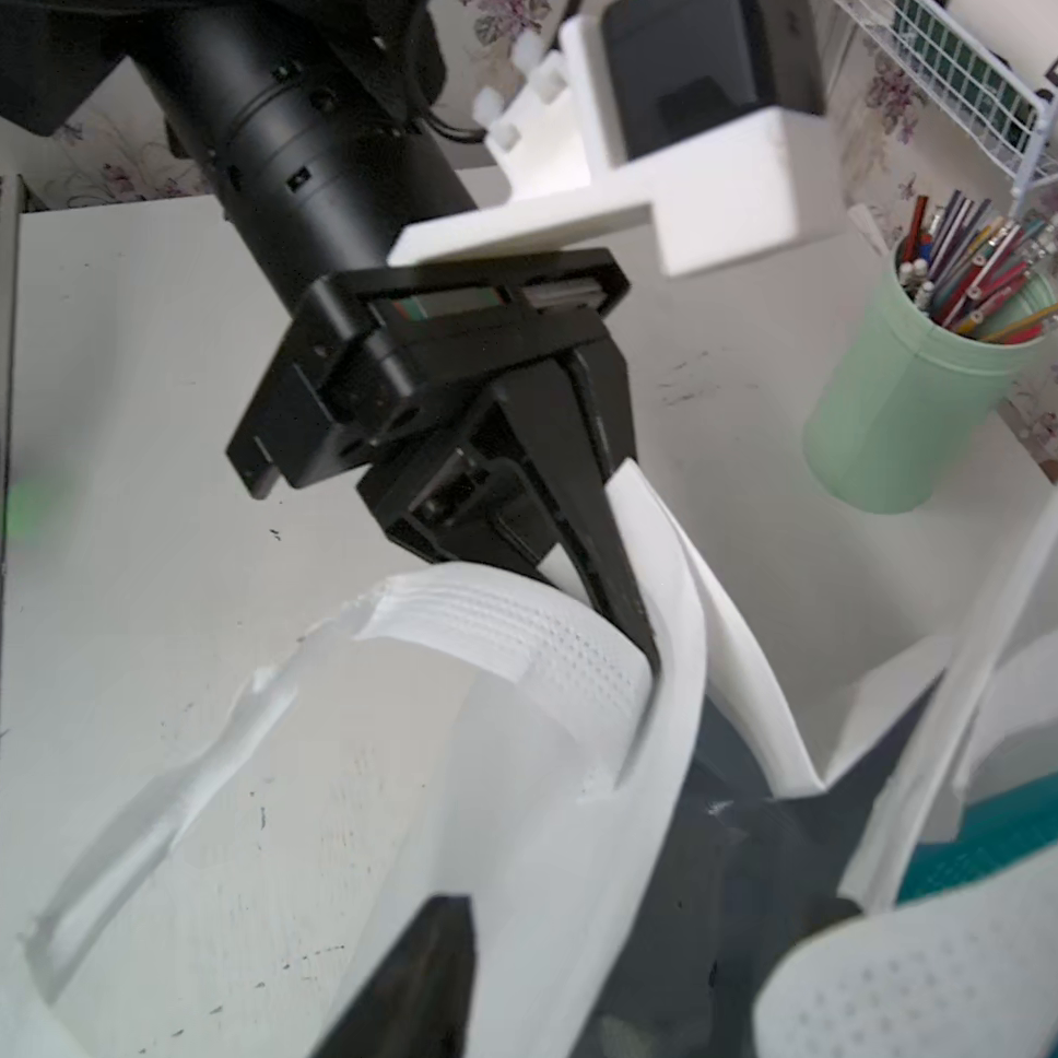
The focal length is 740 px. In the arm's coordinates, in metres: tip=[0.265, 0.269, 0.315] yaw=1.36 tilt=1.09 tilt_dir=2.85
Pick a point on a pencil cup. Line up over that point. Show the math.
Pencil cup: pixel (915, 387)
Going straight down, the gripper lands at: (534, 1038)
Offset right in the image ≈ 0.200 m
Offset up in the image ≈ 0.306 m
Image right, in the arm's axes = (cos(yaw), sin(yaw)) = (cos(1.36), sin(1.36)) = (0.209, 0.978)
Image up, in the arm's axes = (-sin(yaw), cos(yaw)) = (-0.978, 0.209)
Move = offset right × image right + offset up × image up = 0.200 × (0.209, 0.978) + 0.306 × (-0.978, 0.209) = (-0.257, 0.260) m
Goal = tip + move = (0.265, 0.269) + (-0.257, 0.260) = (0.008, 0.529) m
Distance to move = √((-0.257)² + 0.260²) = 0.366 m
Already lined up (within 0.02 m)? 0.366 ≥ 0.02, so no
